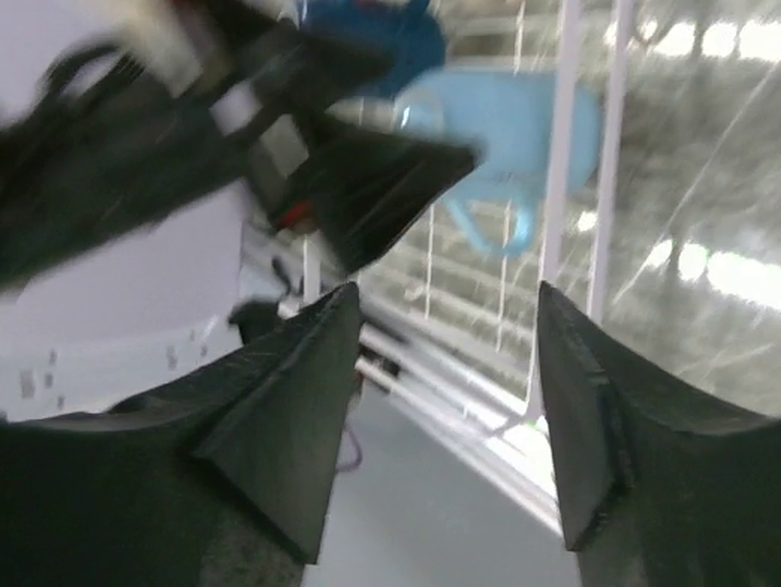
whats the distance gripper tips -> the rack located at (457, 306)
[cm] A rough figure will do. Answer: 40 cm
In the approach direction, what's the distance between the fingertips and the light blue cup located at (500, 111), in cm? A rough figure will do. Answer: 16 cm
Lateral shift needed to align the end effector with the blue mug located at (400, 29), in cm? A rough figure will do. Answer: 5 cm to the left
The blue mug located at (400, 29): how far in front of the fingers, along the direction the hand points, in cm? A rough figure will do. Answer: 30 cm
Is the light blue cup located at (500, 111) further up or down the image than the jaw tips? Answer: up
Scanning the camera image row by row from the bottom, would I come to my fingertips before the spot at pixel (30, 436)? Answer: no
